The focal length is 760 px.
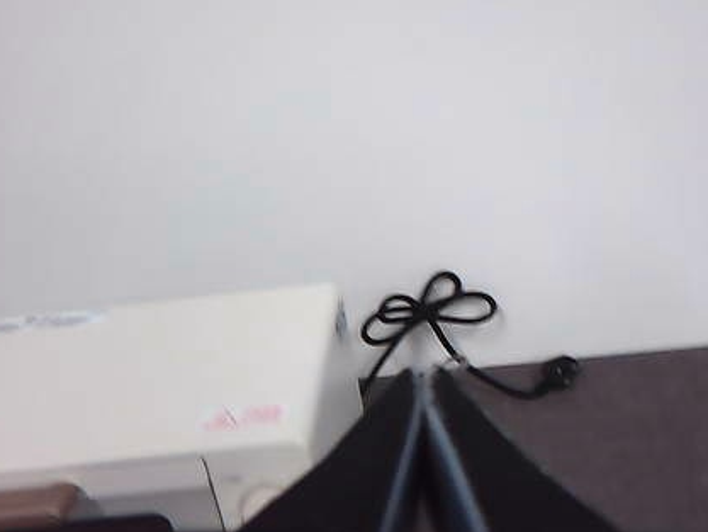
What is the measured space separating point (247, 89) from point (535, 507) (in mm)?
697

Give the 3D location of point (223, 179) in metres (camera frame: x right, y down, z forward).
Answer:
(-0.131, -0.088, 0.784)

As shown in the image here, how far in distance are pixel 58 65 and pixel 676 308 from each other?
674mm

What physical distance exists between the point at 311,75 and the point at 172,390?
341 millimetres

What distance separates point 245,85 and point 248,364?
311 mm

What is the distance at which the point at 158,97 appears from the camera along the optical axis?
2.465 feet

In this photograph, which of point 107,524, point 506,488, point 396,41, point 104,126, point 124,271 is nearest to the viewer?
point 506,488

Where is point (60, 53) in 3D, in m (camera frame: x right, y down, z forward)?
(-0.272, -0.199, 0.739)

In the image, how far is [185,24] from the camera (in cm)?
72.0

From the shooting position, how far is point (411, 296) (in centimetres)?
82.8

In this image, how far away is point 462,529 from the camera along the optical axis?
3.50 inches

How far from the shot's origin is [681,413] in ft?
2.401

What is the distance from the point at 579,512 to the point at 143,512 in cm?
46.1

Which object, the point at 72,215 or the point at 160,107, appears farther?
the point at 72,215

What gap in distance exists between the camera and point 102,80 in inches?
29.46

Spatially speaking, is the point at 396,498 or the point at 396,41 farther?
the point at 396,41

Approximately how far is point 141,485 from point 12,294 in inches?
17.65

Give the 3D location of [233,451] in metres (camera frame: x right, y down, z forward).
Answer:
(-0.071, 0.110, 0.471)

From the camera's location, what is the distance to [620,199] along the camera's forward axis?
2.504 ft

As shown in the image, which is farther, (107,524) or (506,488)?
(107,524)

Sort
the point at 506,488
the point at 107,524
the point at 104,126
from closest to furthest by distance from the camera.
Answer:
1. the point at 506,488
2. the point at 107,524
3. the point at 104,126

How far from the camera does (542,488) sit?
9.0cm

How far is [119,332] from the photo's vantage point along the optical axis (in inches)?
24.35
